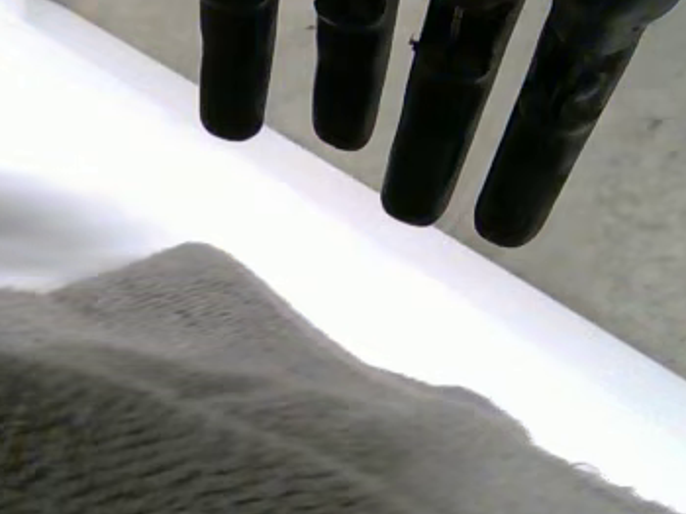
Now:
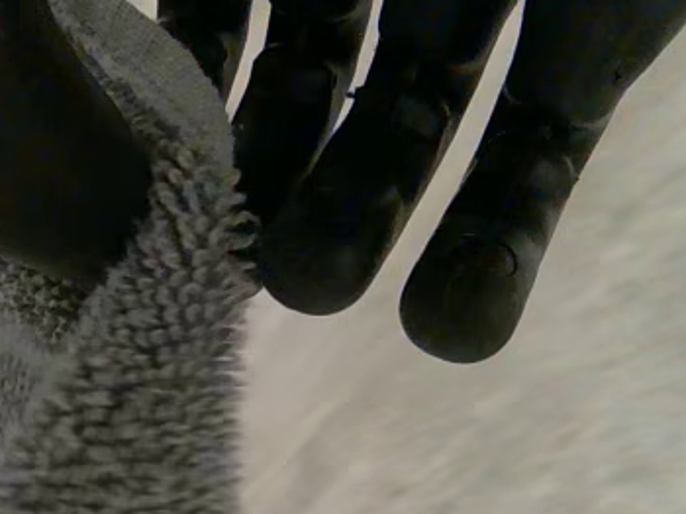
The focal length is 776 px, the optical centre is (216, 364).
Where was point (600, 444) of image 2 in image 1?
out of view
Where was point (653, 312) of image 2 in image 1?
out of view
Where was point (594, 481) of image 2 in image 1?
out of view
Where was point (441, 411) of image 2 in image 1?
out of view
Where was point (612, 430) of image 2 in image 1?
out of view
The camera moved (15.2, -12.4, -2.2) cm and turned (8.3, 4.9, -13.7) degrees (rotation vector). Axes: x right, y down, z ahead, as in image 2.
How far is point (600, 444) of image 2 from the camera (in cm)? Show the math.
Same point in image 1: out of view, so can't triangulate
Depth ≈ 57.1 cm
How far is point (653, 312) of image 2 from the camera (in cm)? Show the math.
Same point in image 1: out of view, so can't triangulate
Depth ≈ 55.7 cm
